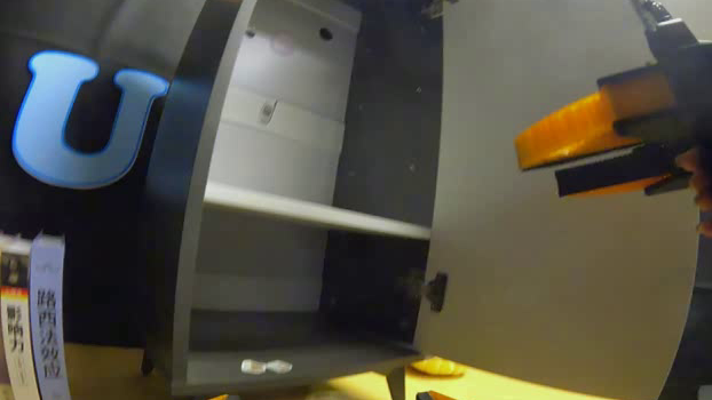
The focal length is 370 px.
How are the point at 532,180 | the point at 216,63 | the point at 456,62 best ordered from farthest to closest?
the point at 456,62 → the point at 532,180 → the point at 216,63

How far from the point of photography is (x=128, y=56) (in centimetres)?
62.5

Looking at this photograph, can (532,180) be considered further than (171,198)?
Yes

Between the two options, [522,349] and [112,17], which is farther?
[112,17]

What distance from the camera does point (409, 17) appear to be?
683 mm

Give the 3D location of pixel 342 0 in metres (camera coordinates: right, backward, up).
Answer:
(-0.021, -0.786, 0.567)

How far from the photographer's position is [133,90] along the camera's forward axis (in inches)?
25.00

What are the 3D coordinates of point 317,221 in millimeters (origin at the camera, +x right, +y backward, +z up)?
(-42, -397, -26)

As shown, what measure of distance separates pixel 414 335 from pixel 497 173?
0.973 feet

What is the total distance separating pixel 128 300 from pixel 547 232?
744 mm

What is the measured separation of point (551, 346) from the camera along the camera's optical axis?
35.3cm

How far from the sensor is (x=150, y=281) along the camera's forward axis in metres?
0.37

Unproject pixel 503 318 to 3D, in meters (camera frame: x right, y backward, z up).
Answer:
(0.189, -0.413, -0.165)

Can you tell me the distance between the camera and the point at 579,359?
320 millimetres

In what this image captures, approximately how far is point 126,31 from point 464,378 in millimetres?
1140

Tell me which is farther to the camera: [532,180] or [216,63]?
[532,180]

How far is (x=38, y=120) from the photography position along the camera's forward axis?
1.607 feet

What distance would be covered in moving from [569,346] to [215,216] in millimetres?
576

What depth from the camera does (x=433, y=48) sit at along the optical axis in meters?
0.61

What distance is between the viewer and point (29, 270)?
236 millimetres

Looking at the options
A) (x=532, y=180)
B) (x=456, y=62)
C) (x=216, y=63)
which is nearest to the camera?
(x=216, y=63)

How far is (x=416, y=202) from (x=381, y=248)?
108 mm

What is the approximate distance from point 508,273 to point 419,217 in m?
0.19
